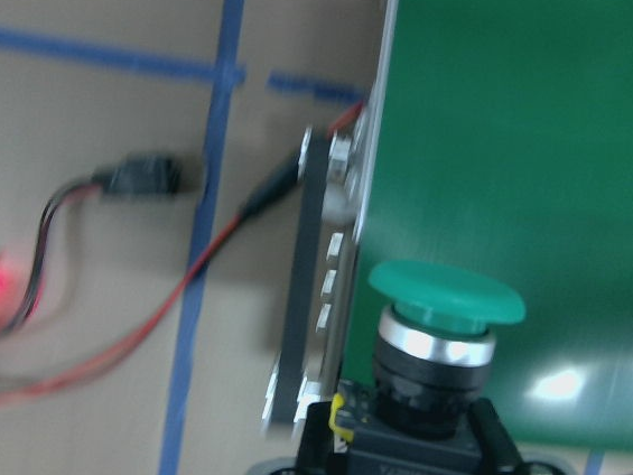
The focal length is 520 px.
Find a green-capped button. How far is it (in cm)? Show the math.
Position in the image: (449, 299)
Edge pixels: (369, 277), (520, 320)
Size in the image = √((520 - 369)² + (320 - 277)²) = 157 px
True size ≈ 3.4 cm
Distance = focal length · true size / size in the image = 520 · 3.4 / 157 = 11.3 cm
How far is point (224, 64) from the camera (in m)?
0.263
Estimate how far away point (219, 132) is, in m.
0.265
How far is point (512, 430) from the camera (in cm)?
19.8
